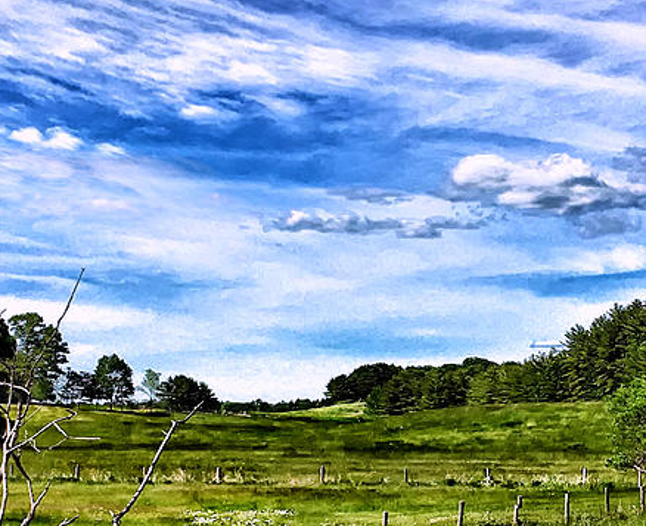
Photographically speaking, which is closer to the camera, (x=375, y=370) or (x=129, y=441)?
(x=129, y=441)

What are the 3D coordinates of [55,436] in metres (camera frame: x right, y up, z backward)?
(-11.88, -7.84, -43.58)

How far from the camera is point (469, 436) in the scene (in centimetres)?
6489

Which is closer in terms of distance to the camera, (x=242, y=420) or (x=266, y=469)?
(x=266, y=469)

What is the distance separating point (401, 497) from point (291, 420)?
29256mm

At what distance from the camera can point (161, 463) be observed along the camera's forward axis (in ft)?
157

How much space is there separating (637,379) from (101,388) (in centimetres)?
4048

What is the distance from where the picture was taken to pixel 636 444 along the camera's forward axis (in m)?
40.4

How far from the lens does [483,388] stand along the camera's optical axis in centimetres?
7551

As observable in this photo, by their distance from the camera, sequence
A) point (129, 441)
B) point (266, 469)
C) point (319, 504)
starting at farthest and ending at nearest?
point (129, 441), point (266, 469), point (319, 504)

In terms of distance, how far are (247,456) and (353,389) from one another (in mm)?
21327

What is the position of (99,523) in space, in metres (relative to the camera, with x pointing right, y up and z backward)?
(-7.11, -8.41, -31.02)

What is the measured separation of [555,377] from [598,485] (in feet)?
115

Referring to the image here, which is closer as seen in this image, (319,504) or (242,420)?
(319,504)

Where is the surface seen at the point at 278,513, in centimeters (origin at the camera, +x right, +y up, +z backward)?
(-152, -864, -3266)

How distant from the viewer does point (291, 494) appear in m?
39.2

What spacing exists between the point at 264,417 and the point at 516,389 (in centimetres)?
2249

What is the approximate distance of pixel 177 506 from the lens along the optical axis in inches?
1379

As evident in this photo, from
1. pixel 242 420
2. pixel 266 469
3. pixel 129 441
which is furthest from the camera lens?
pixel 242 420

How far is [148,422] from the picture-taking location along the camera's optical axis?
59.6 metres

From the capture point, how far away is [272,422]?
6382 cm

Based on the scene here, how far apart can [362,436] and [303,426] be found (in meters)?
5.35

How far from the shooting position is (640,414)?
4128cm
